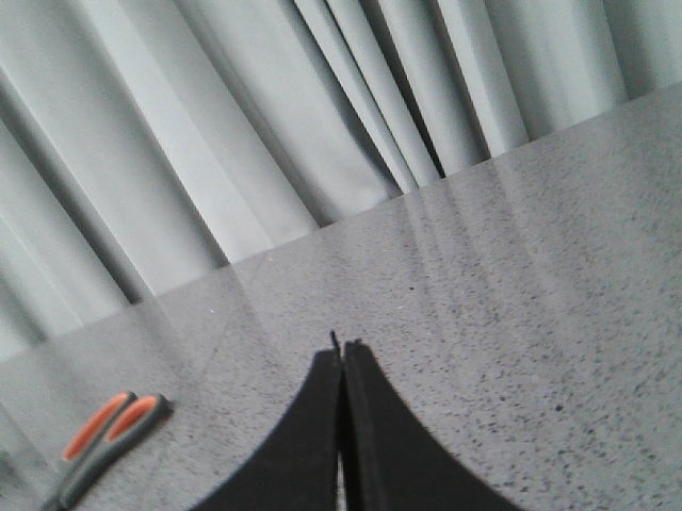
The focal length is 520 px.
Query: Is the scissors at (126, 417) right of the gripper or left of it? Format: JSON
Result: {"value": "left"}
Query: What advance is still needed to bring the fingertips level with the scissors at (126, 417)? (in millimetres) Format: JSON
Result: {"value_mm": 217}
